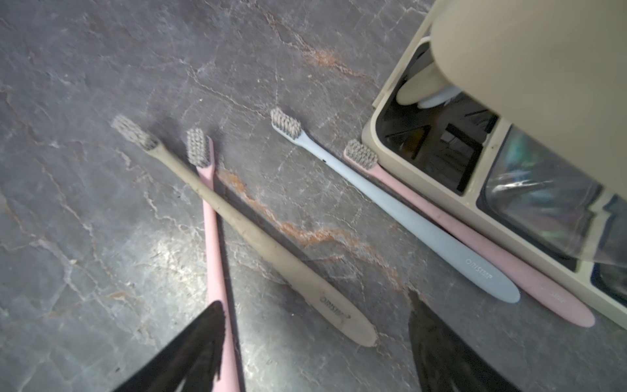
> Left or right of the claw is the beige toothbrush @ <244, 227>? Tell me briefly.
Going by the photo, left.
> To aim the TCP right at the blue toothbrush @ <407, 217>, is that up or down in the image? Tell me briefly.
Direction: up.
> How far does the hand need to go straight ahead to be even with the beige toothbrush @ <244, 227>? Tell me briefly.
Still 4.7 centimetres.
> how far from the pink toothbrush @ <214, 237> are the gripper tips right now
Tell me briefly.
Approximately 7.6 centimetres.
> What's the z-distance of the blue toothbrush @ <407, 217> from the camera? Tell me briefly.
The camera is 13.6 centimetres from the blue toothbrush @ <407, 217>.
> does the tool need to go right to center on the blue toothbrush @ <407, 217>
yes
